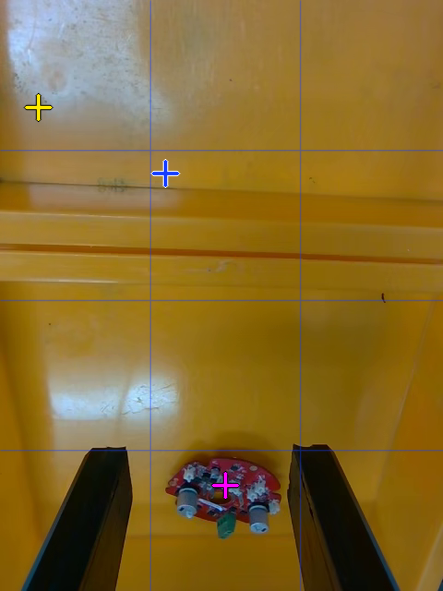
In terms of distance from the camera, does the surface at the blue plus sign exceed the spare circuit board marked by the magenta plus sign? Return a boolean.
false
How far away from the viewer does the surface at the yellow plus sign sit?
20.2 centimetres
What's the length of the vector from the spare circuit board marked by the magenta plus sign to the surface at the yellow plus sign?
29.7 centimetres
